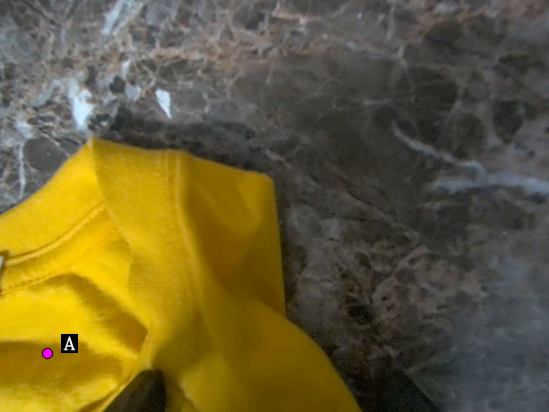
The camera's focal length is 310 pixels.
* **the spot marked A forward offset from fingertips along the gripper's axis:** 1.5 cm
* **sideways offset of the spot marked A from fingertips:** left: 8.2 cm
